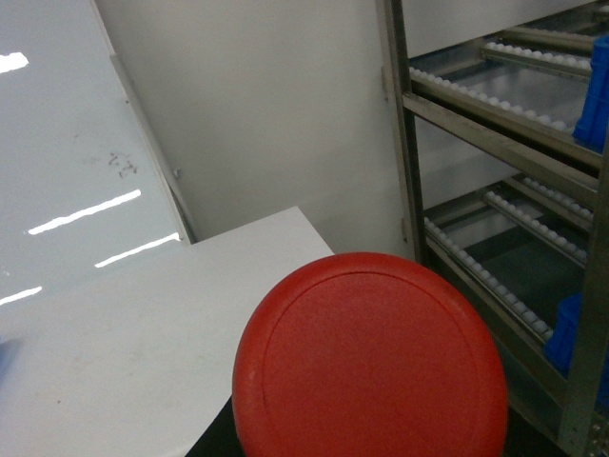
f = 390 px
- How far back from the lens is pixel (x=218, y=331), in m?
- 0.589 m
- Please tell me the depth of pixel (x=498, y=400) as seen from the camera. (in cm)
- 6.3 cm
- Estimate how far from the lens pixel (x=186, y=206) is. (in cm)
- 86.4 cm
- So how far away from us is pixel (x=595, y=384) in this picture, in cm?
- 70.1 cm
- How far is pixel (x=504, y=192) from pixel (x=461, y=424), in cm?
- 158.3 cm
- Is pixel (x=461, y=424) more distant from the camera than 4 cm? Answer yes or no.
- Yes
